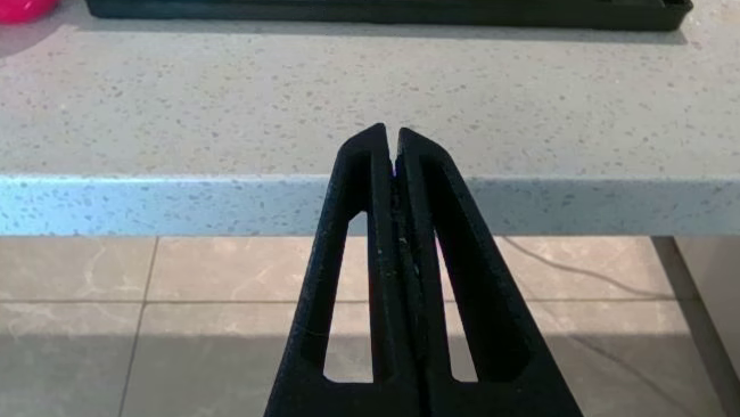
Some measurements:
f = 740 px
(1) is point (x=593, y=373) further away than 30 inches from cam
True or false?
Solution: true
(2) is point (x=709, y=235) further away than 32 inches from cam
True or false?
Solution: false
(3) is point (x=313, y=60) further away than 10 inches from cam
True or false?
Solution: true
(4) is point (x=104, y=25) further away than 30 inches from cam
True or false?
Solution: false
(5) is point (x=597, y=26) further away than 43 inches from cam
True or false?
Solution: false
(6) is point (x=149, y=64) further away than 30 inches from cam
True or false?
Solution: false
